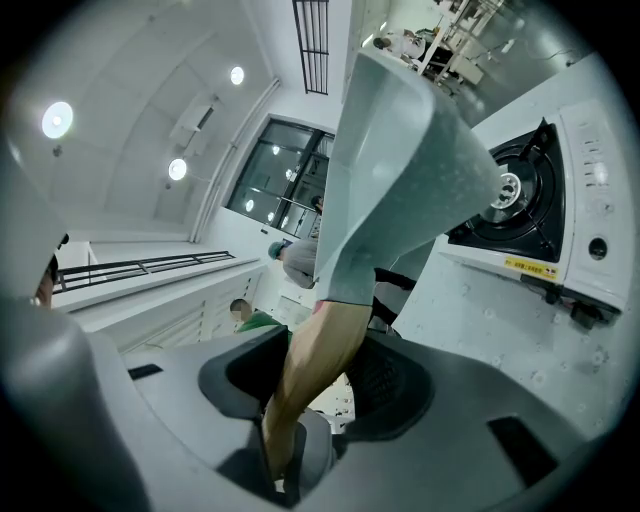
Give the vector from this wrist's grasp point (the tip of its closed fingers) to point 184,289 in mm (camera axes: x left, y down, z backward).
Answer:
(1807, 409, -1512)

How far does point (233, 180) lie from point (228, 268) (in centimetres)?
269.0

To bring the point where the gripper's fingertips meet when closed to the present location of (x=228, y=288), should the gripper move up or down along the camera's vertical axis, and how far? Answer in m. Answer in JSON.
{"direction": "down", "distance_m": 0.613}

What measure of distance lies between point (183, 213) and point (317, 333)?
5.010 meters

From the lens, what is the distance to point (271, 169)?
395.1 centimetres

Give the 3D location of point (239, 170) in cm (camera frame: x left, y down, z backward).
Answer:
(237.7, -252.0, -386.7)

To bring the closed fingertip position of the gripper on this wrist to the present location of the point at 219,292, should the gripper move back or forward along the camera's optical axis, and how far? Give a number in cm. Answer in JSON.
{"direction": "forward", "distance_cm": 233.7}

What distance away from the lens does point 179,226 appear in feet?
10.585

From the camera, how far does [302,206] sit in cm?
401.5

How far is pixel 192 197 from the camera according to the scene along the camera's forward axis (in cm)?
333.1

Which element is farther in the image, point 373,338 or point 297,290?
point 297,290

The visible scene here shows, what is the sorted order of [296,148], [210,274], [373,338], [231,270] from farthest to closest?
[296,148] > [231,270] > [210,274] > [373,338]

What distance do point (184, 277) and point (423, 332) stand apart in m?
2.663

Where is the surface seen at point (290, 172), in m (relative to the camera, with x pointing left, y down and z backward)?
(0.821, -2.342, -3.947)

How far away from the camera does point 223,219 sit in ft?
12.723

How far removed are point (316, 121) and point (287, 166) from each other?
1.549 metres

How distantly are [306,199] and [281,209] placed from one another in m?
0.743

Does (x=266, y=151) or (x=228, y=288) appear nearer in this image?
(x=228, y=288)

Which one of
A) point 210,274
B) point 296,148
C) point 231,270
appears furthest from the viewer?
point 296,148

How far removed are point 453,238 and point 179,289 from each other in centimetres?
254.2

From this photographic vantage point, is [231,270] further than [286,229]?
No

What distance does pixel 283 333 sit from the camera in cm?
8.4

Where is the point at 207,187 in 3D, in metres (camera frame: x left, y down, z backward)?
(3.241, -1.962, -3.597)

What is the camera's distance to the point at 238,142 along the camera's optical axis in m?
3.546

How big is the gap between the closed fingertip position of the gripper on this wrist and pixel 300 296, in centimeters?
413.3

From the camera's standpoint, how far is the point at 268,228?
396.7cm

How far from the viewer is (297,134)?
12.557 feet
